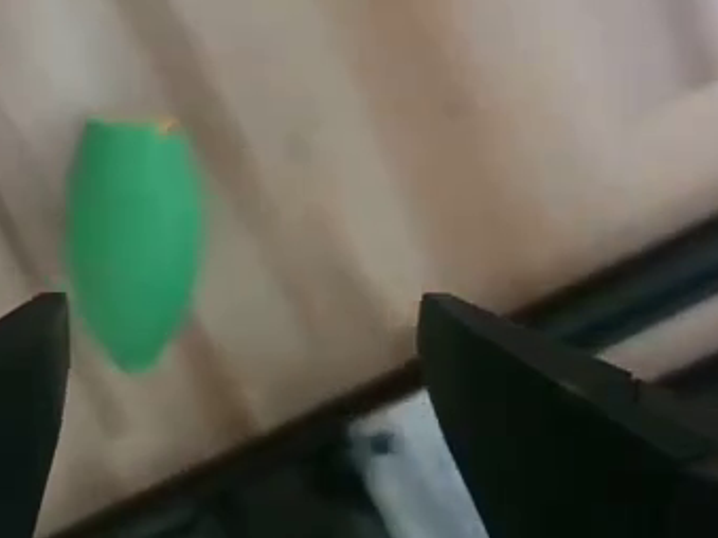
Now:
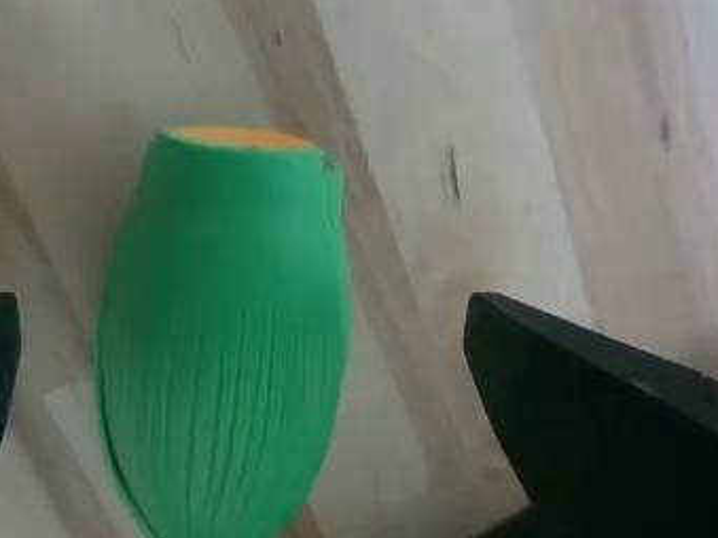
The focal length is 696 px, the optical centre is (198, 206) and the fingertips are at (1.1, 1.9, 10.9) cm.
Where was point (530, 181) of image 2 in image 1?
[359, 150]
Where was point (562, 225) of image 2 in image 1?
[387, 179]
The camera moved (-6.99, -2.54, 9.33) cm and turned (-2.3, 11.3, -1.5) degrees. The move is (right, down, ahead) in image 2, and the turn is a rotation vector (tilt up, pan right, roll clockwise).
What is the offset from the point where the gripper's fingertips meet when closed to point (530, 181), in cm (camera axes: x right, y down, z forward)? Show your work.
Same point in image 1: (359, 150)
Lens distortion: small
With the camera's turn undone = (359, 150) rotated by (2.3, -11.3, 1.5) degrees = (221, 126)
Shift in x = 221 - 530 = -309 px
Pixels from centre = 221 - 198 = 23 px
Depth = (focal length · move right - pixels from centre · move ahead) / shift = (696 · (-6.99) - 23 · 9.33) / (-309) = (-4865.04 - 214.59) / (-309) = -5079.63 / (-309) = 16.4 cm
Right of the camera = (x - centre x) · depth / focal length = (530 - 198) · 16.4 / 696 = 7.8 cm
Down from the camera = (y - centre y) · depth / focal length = (181 - 206) · 16.4 / 696 = -0.6 cm
From the fingertips = (right, down, depth) - fingertips = (7.8, -0.6, 16.4) - (1.1, 1.9, 10.9) = (6.7, -2.5, 5.5) cm
Between the fingers? no
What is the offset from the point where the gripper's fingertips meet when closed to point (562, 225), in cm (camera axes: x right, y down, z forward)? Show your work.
Same point in image 1: (387, 179)
Lens distortion: small
With the camera's turn undone = (387, 179) rotated by (2.3, -11.3, 1.5) degrees = (247, 155)
Shift in x = 247 - 562 = -315 px
Pixels from centre = 247 - 198 = 49 px
Depth = (focal length · move right - pixels from centre · move ahead) / shift = (696 · (-6.99) - 49 · 9.33) / (-315) = (-4865.04 - 457.17) / (-315) = -5322.21 / (-315) = 16.9 cm
Right of the camera = (x - centre x) · depth / focal length = (562 - 198) · 16.9 / 696 = 8.8 cm
Down from the camera = (y - centre y) · depth / focal length = (225 - 206) · 16.9 / 696 = 0.5 cm
From the fingertips = (right, down, depth) - fingertips = (8.8, 0.5, 16.9) - (1.1, 1.9, 10.9) = (7.7, -1.4, 6.0) cm
Between the fingers? no
